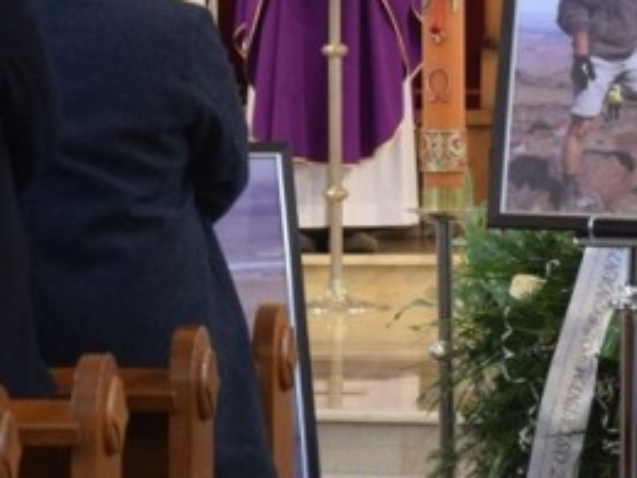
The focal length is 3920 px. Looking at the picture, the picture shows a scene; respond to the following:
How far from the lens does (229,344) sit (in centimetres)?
670

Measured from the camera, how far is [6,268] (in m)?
5.84

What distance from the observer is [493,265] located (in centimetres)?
743

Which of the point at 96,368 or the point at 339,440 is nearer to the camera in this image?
the point at 96,368

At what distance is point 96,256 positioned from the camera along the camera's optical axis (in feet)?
21.2

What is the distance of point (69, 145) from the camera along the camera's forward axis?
6.45 m

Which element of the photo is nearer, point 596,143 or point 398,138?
point 596,143

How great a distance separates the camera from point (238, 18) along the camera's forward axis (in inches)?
555

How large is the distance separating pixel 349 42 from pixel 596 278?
7.08 metres

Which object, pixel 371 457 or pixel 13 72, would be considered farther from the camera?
pixel 371 457

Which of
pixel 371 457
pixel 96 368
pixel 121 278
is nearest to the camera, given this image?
pixel 96 368

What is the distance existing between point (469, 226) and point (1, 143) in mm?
1959

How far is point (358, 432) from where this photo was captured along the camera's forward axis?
9.46m

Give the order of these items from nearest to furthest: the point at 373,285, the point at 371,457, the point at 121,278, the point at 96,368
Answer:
the point at 96,368
the point at 121,278
the point at 371,457
the point at 373,285

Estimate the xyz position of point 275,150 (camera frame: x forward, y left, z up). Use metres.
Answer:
(8.07, 0.09, 0.18)

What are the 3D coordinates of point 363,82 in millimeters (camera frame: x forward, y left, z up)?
(13967, -161, 559)

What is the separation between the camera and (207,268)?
6717 mm

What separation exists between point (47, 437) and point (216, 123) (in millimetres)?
1373

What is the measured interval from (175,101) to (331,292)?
523 cm

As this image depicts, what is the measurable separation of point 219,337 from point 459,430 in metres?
1.17

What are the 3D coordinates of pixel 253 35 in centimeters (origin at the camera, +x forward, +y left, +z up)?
(1394, 23, 72)

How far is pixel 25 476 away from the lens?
17.9 ft

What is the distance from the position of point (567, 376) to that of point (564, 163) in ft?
3.26
